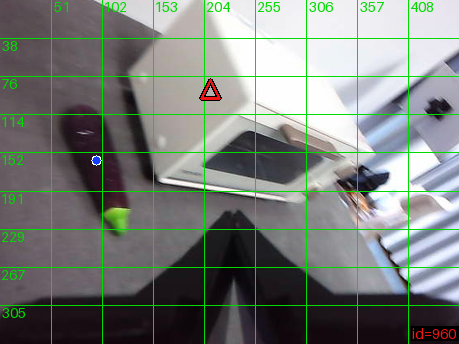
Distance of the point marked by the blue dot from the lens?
Depth: 42.2 cm.

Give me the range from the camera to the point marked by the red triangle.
Maybe 44.5 cm.

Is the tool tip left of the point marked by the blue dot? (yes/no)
No

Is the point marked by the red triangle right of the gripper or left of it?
Left!

